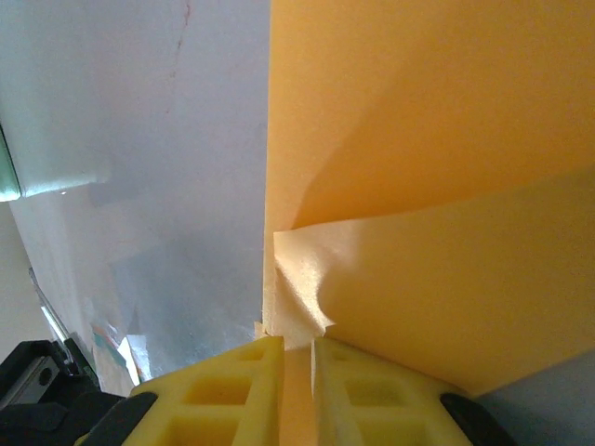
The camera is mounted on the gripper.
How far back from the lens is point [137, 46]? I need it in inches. 4.5 in from the camera.
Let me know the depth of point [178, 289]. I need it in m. Maybe 0.151 m.
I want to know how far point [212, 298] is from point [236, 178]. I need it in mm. Roughly 54 mm in a straight line.
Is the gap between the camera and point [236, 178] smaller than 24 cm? yes
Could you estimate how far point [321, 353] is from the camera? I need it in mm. Roughly 80 mm from the viewpoint.
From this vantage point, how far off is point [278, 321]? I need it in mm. Maybe 98 mm.
